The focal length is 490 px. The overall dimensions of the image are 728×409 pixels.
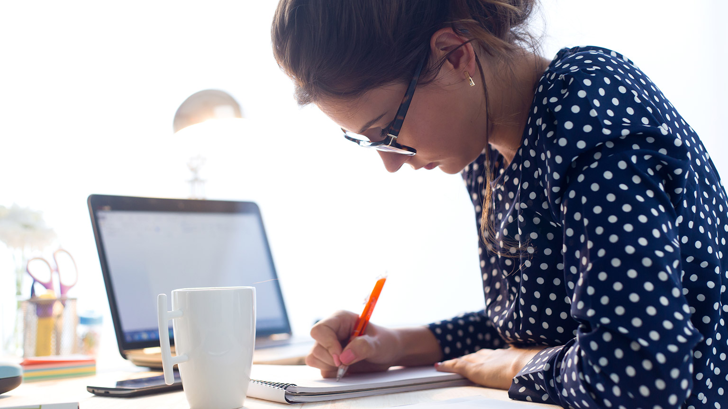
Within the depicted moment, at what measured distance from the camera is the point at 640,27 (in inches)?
62.6

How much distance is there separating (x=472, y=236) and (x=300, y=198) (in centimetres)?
62

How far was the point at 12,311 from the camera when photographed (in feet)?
4.17

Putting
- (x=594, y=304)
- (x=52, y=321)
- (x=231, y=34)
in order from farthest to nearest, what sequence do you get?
(x=231, y=34)
(x=52, y=321)
(x=594, y=304)

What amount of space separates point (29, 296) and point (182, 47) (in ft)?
2.90

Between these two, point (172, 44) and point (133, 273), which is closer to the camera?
point (133, 273)

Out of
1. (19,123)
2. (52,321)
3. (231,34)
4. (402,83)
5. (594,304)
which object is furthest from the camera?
(231,34)

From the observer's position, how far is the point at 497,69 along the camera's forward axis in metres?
0.72

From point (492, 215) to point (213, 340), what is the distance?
19.3 inches

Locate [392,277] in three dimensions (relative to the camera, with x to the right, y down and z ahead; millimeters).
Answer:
(103, 263, 1743)

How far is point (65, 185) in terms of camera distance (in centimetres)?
138

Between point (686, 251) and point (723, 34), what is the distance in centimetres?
140

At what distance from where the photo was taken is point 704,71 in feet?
5.08

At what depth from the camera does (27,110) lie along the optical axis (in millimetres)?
1349

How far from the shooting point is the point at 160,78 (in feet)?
4.95

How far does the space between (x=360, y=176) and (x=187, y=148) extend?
615 mm

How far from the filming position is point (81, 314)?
40.9 inches

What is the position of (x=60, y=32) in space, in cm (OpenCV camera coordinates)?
(-87, -49, 139)

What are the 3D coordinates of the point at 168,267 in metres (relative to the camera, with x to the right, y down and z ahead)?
(-0.42, 0.14, 1.05)

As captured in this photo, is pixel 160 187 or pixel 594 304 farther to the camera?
pixel 160 187

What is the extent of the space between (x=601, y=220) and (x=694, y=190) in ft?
0.55

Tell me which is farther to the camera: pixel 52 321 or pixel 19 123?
pixel 19 123

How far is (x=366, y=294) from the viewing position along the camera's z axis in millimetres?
753
